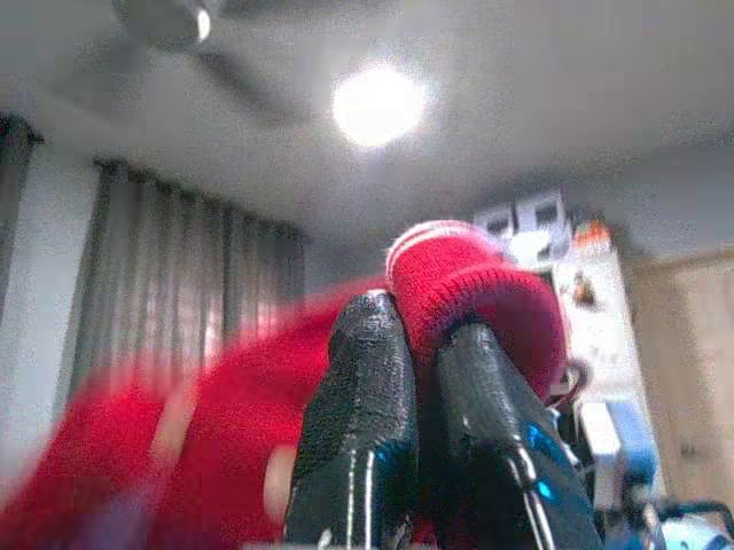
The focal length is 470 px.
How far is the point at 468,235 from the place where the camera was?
0.320 feet

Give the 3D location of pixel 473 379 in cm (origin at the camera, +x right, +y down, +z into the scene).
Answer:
(1.4, 1.4, 6.5)

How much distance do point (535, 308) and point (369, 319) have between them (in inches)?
1.13

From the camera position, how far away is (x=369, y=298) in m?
0.087

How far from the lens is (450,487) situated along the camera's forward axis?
62mm

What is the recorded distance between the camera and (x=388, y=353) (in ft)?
0.229

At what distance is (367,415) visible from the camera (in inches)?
2.39

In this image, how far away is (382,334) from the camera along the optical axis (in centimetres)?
7.4

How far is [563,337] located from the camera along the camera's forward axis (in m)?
0.085

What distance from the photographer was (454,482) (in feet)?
0.198

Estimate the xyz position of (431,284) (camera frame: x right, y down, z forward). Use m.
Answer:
(0.011, 0.001, 0.080)

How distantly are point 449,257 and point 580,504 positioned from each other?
0.045m

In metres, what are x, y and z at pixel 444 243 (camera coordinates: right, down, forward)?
(0.015, -0.007, 0.093)

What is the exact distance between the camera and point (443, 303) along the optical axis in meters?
0.076

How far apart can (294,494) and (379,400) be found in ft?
0.052
